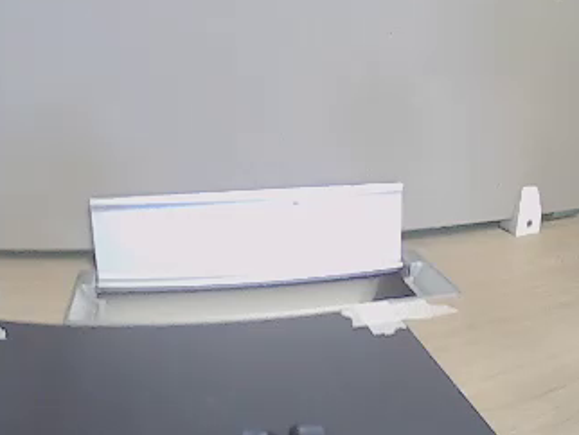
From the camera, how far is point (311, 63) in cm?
46.2

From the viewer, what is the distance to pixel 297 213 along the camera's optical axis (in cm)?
50.2

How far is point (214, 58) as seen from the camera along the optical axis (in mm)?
442

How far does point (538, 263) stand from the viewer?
49.4 cm

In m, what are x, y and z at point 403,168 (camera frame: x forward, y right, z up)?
(0.522, 0.118, 0.050)

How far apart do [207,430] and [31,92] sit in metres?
0.34

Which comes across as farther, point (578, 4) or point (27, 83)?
point (578, 4)

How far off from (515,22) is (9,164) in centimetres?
56.7

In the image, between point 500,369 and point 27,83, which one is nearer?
point 500,369

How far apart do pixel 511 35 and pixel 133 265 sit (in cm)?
47.3

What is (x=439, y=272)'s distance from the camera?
19.17 inches

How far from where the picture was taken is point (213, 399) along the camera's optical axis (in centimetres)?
30.1

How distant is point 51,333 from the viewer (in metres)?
0.35

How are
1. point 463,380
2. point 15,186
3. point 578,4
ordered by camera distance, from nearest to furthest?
point 463,380 → point 15,186 → point 578,4

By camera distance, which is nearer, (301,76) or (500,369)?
(500,369)

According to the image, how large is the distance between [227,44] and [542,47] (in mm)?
365

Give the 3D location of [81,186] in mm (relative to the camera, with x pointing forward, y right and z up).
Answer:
(460, -202, 27)

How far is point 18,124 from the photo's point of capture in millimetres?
422

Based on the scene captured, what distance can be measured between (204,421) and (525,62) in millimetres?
498

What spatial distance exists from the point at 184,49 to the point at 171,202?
0.471 feet

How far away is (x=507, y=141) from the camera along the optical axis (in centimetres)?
53.9

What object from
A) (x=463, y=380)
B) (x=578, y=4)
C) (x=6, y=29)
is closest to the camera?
(x=463, y=380)

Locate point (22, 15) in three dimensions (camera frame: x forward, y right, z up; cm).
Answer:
(38.1, -25.9, 18.6)
